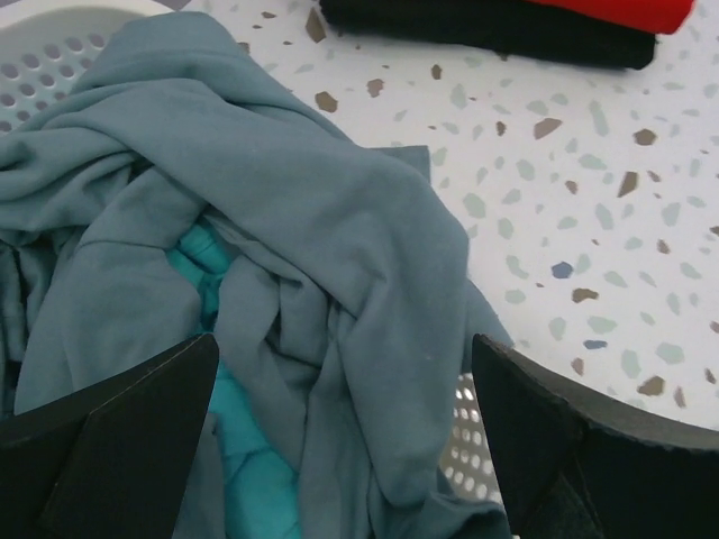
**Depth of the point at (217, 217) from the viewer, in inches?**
7

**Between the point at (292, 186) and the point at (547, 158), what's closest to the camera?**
point at (292, 186)

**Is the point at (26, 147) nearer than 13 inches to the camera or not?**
yes

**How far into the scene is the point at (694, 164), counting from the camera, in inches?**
13

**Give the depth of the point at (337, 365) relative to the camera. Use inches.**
8

